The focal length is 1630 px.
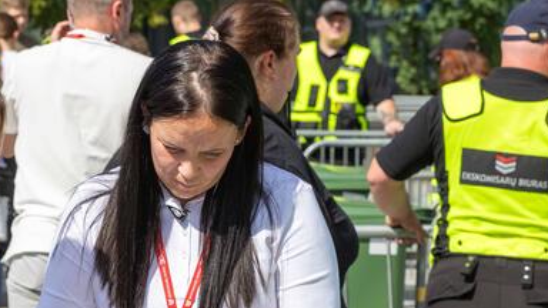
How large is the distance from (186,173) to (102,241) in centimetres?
23

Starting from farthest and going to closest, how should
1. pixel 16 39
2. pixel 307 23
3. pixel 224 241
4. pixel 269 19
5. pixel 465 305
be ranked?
pixel 307 23 > pixel 16 39 > pixel 465 305 > pixel 269 19 > pixel 224 241

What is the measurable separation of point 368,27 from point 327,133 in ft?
40.4

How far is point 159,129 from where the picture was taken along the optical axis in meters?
3.20

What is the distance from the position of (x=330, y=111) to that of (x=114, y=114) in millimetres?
5279

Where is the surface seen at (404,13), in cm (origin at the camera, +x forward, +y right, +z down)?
(2145, 171, -184)

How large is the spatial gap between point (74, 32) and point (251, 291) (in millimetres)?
3194

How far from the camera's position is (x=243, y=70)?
3279mm

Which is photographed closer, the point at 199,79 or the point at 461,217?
the point at 199,79

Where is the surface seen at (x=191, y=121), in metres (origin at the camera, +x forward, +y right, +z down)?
(3.17, -0.16, -0.06)

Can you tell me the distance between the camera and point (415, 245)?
6827 mm

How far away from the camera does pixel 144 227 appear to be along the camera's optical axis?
3.22 metres

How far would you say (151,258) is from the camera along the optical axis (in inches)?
126

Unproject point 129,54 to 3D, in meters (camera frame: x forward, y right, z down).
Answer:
(6.10, -0.54, -0.37)

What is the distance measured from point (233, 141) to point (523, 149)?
2.25 metres

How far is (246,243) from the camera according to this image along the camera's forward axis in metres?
3.19

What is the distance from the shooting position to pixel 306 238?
3220 mm

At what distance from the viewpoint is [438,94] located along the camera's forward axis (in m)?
5.63

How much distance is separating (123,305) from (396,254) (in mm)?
3117

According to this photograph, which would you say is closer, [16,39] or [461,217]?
[461,217]

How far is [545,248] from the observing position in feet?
17.3

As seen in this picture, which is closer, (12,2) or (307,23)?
(12,2)

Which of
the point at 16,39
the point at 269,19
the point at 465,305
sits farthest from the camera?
the point at 16,39
